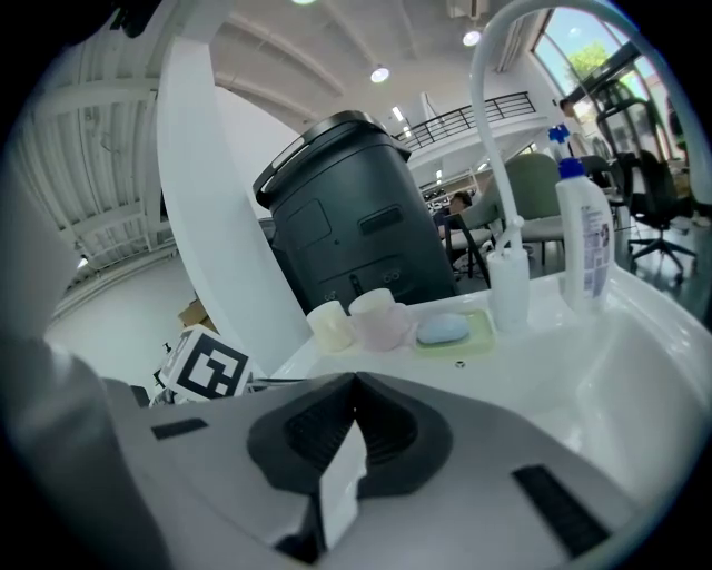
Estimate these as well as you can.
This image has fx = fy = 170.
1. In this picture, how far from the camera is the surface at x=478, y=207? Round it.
around 0.79 meters
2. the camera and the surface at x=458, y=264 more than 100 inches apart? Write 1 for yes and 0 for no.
0
